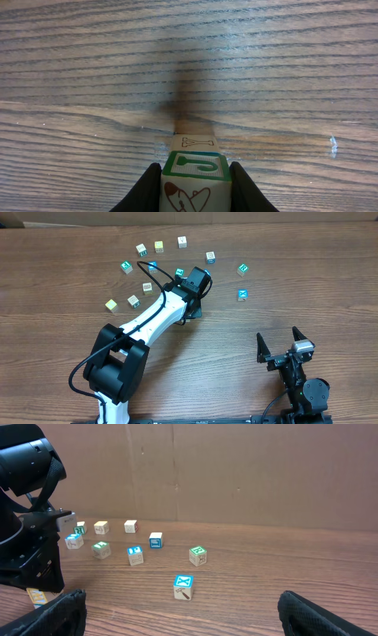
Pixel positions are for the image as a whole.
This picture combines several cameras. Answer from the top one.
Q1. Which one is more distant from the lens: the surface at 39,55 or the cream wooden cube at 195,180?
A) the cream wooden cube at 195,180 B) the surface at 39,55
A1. B

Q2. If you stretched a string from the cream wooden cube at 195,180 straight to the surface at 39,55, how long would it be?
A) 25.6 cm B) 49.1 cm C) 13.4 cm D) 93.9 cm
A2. C

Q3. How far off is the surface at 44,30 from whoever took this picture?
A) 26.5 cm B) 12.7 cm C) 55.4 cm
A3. B

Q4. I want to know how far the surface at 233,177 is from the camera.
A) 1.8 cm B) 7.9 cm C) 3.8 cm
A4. B

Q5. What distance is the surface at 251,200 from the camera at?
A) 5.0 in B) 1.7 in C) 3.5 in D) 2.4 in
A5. D

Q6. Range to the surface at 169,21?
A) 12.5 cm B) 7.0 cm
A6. A

